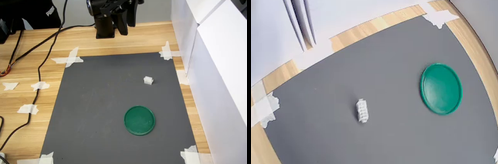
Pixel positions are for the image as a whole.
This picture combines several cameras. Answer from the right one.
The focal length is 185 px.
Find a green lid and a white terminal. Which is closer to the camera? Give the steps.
Green lid: pixel (441, 88), depth ≈ 26.7 cm
White terminal: pixel (362, 110), depth ≈ 23.4 cm
Depths: 23.4 < 26.7
Closer: white terminal
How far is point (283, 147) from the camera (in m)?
0.236
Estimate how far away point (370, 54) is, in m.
0.275
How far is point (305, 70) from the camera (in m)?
0.264
